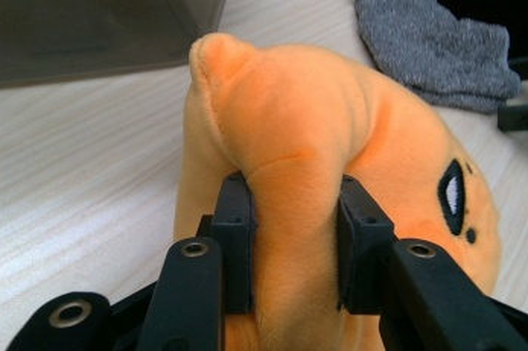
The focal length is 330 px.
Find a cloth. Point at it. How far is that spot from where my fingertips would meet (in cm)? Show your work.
Where the fingertips would meet: at (288, 204), depth ≈ 11.4 cm
Cloth: at (438, 52), depth ≈ 32.1 cm
Ahead = object depth - fingertip depth = 32.1 - 11.4 = 20.7 cm
Right of the fingertips ≈ 16.5 cm
Down from the fingertips ≈ -13.5 cm
Total distance = sqrt(ahead^2 + right^2 + down^2) = sqrt(20.7^2 + 16.5^2 + (-13.5)^2) = 29.7 cm
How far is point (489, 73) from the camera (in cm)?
30.6
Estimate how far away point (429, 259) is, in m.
0.067
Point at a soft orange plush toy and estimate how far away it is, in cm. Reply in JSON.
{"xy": [298, 119], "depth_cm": 9.2}
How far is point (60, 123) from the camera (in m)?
0.195
